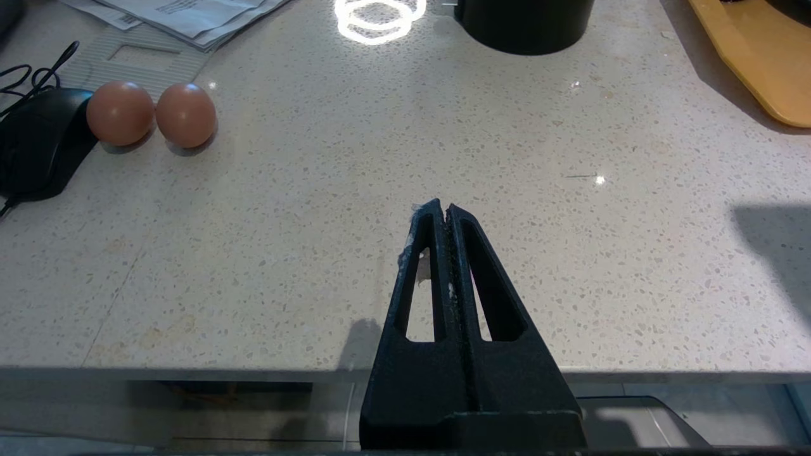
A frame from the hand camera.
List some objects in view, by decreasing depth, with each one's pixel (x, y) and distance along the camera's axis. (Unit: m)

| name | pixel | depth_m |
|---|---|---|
| yellow cutting board | [769, 50] | 0.413 |
| black cylindrical container | [529, 27] | 0.395 |
| brown egg | [119, 113] | 0.333 |
| brown egg | [186, 115] | 0.331 |
| black computer mouse | [44, 140] | 0.329 |

